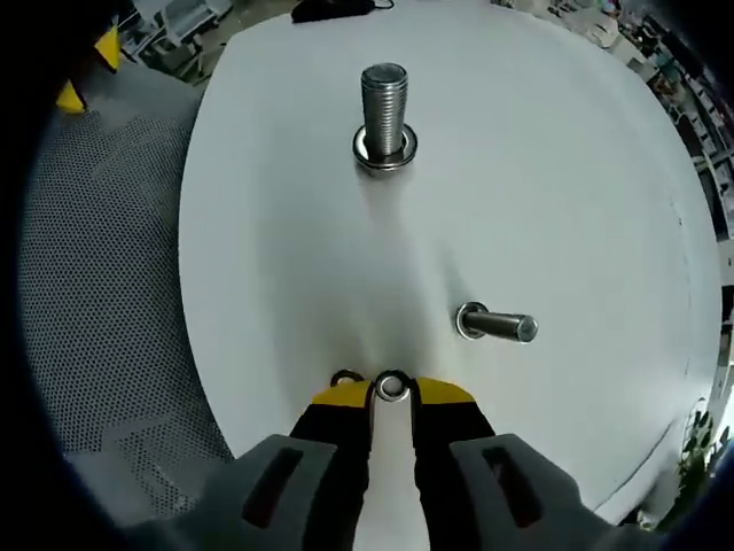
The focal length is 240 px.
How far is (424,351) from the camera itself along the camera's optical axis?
0.124 metres

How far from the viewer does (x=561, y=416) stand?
0.386ft

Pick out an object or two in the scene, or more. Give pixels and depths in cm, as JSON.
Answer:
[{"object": "washer", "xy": [391, 387], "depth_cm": 12.0}, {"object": "thick stud", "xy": [384, 109], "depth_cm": 8.7}, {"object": "small stud", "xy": [497, 325], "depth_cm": 8.2}, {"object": "white table", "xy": [574, 172], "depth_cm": 13.9}]

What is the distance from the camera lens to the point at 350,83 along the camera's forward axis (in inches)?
5.81

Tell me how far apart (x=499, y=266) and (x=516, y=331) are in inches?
2.76

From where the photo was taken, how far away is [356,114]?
0.143 meters

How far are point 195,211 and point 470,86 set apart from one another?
0.239 m

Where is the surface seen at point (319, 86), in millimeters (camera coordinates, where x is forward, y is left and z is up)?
(147, 52, 152)

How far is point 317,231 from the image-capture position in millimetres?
132

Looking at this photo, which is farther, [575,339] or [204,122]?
[204,122]

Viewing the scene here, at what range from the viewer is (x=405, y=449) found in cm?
11.7

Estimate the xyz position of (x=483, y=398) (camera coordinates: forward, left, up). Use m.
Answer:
(0.121, -0.058, -0.073)

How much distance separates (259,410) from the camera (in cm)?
11.9

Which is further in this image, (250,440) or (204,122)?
(204,122)

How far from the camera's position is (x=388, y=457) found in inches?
4.59

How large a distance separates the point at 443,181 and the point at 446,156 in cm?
2.0

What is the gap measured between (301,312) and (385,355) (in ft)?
0.169
